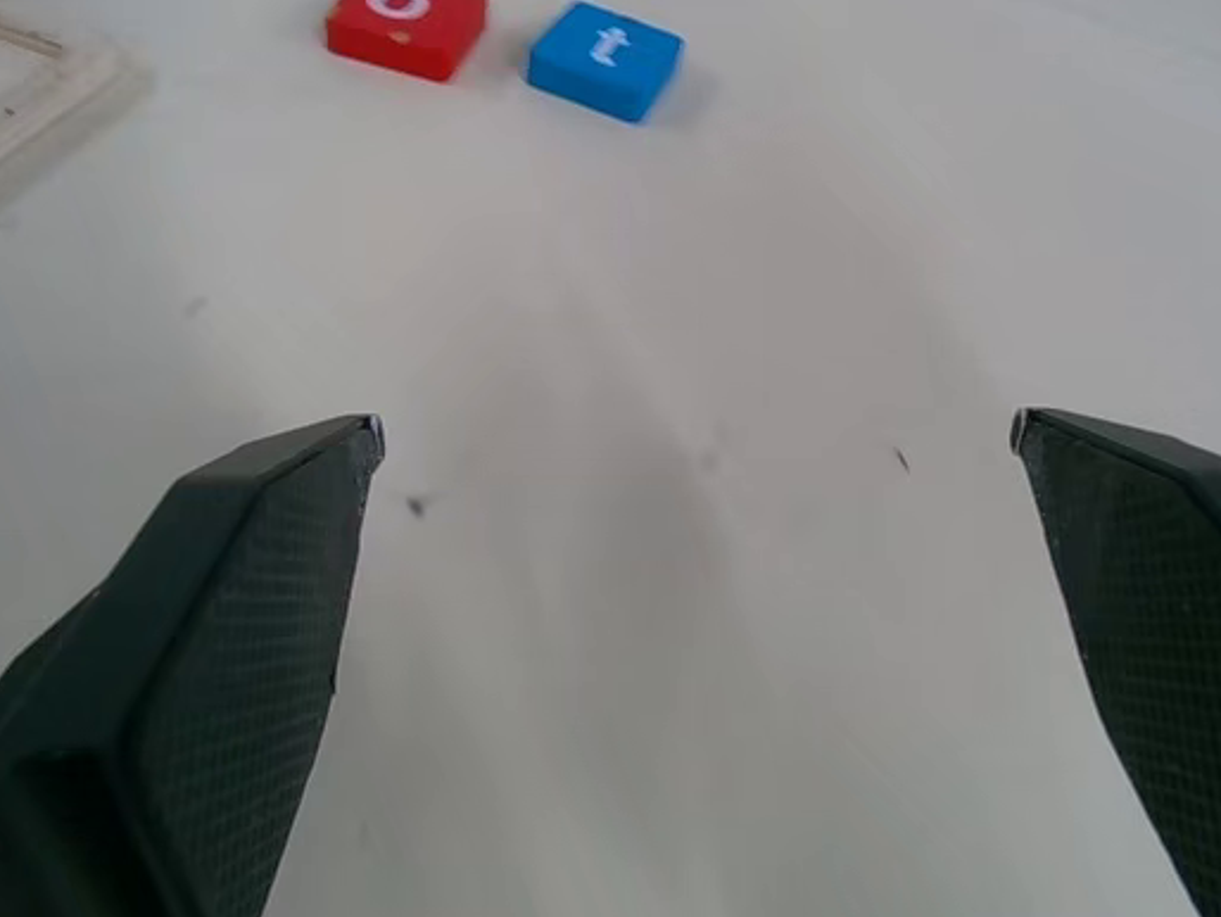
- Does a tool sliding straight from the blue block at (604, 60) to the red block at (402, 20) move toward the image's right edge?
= no
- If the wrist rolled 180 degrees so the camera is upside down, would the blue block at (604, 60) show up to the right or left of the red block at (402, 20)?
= left
